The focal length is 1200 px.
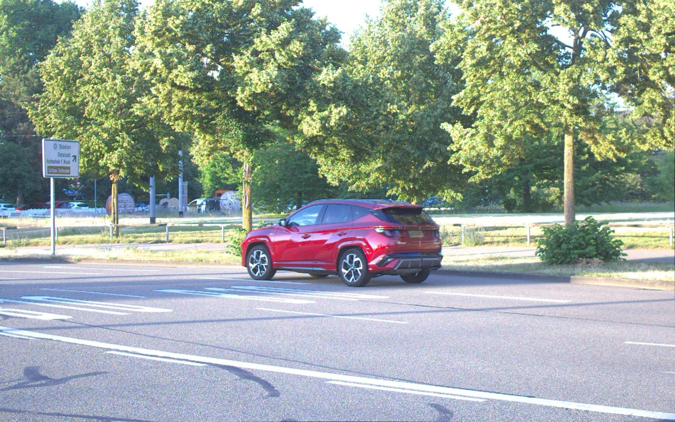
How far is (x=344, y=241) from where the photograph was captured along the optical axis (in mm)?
22867

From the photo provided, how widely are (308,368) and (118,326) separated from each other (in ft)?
14.6

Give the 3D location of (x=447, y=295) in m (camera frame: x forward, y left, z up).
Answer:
(20.63, -1.92, -1.50)

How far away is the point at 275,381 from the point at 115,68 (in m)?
34.3

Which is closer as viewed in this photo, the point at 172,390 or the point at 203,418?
the point at 203,418

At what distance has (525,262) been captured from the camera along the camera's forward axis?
29249mm

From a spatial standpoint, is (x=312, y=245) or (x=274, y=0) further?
(x=274, y=0)

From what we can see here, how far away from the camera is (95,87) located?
45.2m

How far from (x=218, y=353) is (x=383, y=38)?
29.1 metres

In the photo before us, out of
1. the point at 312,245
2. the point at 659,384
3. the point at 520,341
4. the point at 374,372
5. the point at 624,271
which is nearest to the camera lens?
the point at 659,384

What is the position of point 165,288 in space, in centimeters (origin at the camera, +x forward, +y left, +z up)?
(2153, 303, -146)

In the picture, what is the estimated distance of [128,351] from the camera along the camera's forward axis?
485 inches

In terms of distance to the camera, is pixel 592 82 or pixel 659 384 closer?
pixel 659 384

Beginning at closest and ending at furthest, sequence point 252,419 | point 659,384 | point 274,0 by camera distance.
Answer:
point 252,419 < point 659,384 < point 274,0

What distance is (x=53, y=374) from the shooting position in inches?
418

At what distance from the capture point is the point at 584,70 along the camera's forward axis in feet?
83.6

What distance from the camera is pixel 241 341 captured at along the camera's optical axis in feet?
43.5

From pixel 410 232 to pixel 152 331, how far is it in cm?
837

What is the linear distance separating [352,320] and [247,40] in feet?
60.0

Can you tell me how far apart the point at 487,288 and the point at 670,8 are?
7344 mm

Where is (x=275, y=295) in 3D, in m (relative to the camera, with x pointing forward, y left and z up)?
(20.25, 1.00, -1.49)

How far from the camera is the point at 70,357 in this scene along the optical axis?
1179 centimetres

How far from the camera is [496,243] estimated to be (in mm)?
36475
